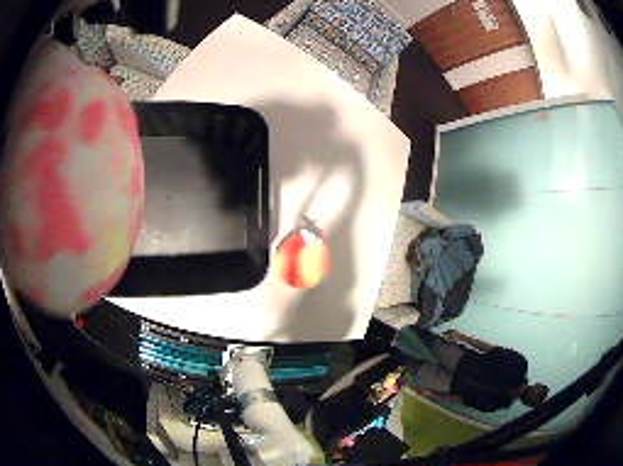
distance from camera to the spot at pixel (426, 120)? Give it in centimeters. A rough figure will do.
The z-distance from the camera to the spot at pixel (426, 120) is 210 cm.
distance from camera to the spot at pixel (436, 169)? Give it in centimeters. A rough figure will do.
The z-distance from the camera to the spot at pixel (436, 169) is 212 cm.
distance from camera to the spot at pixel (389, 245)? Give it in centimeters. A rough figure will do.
The z-distance from the camera to the spot at pixel (389, 245) is 62 cm.
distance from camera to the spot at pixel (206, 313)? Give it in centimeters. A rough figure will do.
The z-distance from the camera to the spot at pixel (206, 313) is 37 cm.
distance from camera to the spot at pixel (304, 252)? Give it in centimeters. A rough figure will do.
The z-distance from the camera to the spot at pixel (304, 252) is 36 cm.
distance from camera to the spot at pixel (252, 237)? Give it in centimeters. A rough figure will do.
The z-distance from the camera to the spot at pixel (252, 237) is 35 cm.
